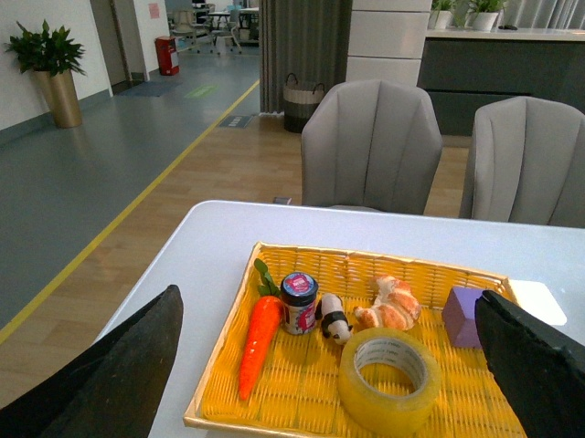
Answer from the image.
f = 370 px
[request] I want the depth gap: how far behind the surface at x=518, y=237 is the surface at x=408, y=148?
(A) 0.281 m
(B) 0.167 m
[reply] (A)
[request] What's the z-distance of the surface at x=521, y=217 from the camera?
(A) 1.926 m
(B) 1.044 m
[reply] (B)
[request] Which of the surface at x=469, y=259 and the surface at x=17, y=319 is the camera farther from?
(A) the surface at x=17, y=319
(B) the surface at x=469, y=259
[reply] (A)
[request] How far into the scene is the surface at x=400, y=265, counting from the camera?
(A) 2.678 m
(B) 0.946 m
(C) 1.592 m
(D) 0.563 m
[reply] (D)
